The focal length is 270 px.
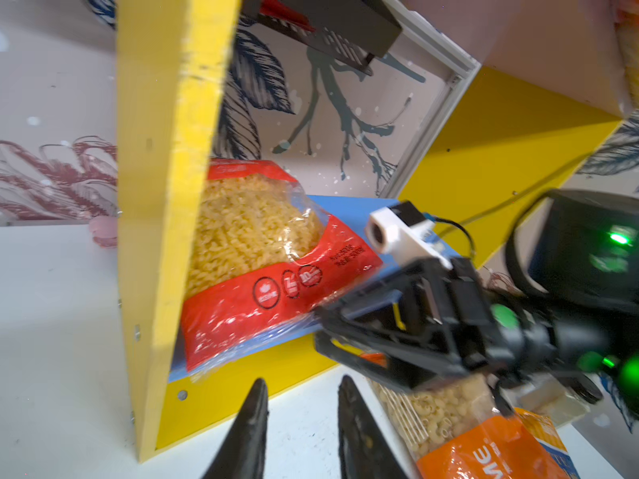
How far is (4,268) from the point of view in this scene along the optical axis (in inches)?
11.47

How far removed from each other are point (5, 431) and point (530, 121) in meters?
0.682

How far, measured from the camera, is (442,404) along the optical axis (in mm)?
357

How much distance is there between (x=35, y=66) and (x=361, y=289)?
0.439 meters

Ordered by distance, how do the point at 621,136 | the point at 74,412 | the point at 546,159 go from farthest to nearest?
the point at 621,136 > the point at 546,159 > the point at 74,412

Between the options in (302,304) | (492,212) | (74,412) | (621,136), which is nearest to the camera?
(302,304)

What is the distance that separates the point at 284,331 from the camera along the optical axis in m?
0.203

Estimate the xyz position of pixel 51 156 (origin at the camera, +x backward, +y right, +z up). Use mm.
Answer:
(-345, -372, 108)

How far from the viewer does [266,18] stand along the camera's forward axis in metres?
0.270

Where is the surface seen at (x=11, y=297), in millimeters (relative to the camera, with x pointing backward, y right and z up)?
(-276, -341, -60)

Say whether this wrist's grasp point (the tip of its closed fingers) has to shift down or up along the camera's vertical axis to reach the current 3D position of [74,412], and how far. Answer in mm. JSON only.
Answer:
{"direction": "down", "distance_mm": 100}

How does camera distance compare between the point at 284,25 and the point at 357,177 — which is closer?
the point at 284,25

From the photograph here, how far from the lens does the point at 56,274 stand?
12.36 inches

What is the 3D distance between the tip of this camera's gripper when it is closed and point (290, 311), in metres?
0.114

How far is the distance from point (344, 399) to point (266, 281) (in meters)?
0.130

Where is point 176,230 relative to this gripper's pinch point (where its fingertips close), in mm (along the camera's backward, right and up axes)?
(-5, -48, 52)

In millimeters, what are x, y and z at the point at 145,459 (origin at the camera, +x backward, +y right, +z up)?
(-233, -155, -183)

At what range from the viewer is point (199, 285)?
0.601 ft

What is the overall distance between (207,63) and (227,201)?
0.565ft

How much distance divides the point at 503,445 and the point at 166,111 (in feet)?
1.459

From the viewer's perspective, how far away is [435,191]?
533 millimetres

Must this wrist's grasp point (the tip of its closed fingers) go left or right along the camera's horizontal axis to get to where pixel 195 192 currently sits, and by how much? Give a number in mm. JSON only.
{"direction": "left", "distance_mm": 38}

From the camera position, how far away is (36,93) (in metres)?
0.303

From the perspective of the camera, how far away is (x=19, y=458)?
7.99 inches

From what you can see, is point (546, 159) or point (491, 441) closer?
point (491, 441)

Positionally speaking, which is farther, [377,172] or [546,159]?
[377,172]

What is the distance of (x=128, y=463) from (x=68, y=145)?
0.378 metres
